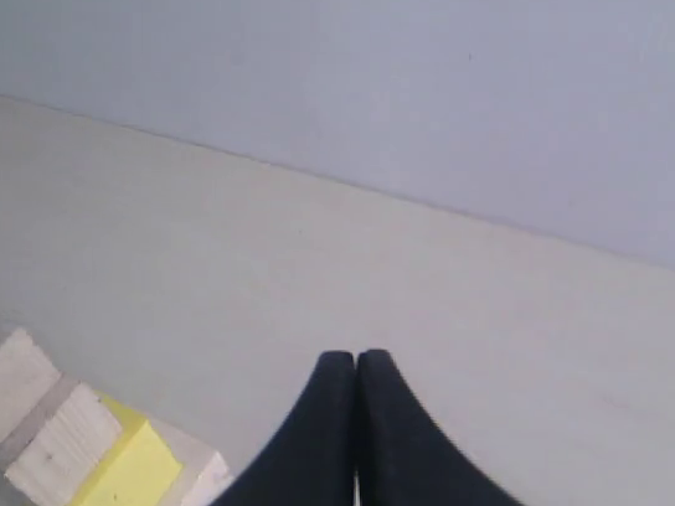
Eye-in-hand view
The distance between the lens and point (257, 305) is 55.8 centimetres.
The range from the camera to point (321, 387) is 10.0 centimetres.
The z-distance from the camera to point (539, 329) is 50.6 centimetres.
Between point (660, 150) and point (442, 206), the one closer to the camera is point (660, 150).
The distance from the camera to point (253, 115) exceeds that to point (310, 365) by 14.0 centimetres.
